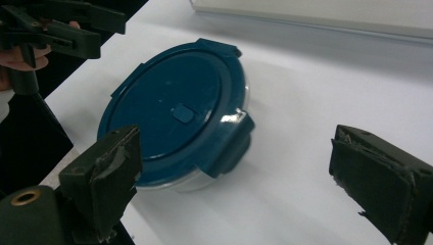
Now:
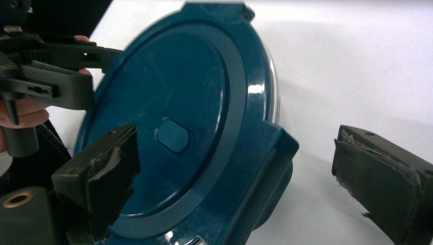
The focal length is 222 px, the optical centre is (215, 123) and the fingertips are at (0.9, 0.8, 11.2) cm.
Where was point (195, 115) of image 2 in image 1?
[199, 103]
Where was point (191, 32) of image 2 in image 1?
[200, 56]
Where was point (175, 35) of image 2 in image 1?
[189, 57]
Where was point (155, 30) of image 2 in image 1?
[175, 51]
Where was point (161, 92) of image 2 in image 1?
[178, 90]
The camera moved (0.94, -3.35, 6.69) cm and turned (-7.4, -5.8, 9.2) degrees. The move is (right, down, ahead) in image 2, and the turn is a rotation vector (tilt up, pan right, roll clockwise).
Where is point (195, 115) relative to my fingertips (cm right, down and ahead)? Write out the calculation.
Match in image 1: (199, 103)
Lens distortion: small
Without the rotation = (199, 103) rotated by (7.4, 5.8, -9.2) degrees = (216, 75)
Parallax in y = 75 - 115 = -40 px
Pixels from centre = 75 - 123 = -48 px
Depth = (focal length × move down - pixels from centre × move ahead) / parallax = (222 × (-3.35) - (-48) × 6.69) / (-40) = (-743.7 - (-321.12)) / (-40) = -422.58 / (-40) = 10.6 cm
Right of the camera = (x - centre x) × depth / focal length = (195 - 215) × 10.6 / 222 = -1.0 cm
Down from the camera = (y - centre y) × depth / focal length = (115 - 123) × 10.6 / 222 = -0.4 cm
From the fingertips = (right, down, depth) - fingertips = (-1.0, -0.4, 10.6) - (0.9, 0.8, 11.2) = (-1.9, -1.2, -0.6) cm
Between the fingers? maybe
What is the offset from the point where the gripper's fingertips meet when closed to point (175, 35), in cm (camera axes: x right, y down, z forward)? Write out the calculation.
Match in image 1: (189, 57)
Lens distortion: small
Without the rotation = (189, 57) rotated by (7.4, 5.8, -9.2) degrees = (198, 29)
Parallax in x = 198 - 175 = 23 px
Pixels from centre = 198 - 215 = -17 px
Depth = (focal length × move right - pixels from centre × move ahead) / parallax = (222 × 0.94 - (-17) × 6.69) / 23 = (208.68 - (-113.73)) / 23 = 322.41 / 23 = 14.0 cm
Right of the camera = (x - centre x) × depth / focal length = (175 - 215) × 14.0 / 222 = -2.5 cm
Down from the camera = (y - centre y) × depth / focal length = (35 - 123) × 14.0 / 222 = -5.5 cm
From the fingertips = (right, down, depth) - fingertips = (-2.5, -5.5, 14.0) - (0.9, 0.8, 11.2) = (-3.4, -6.3, 2.8) cm
Between the fingers? no
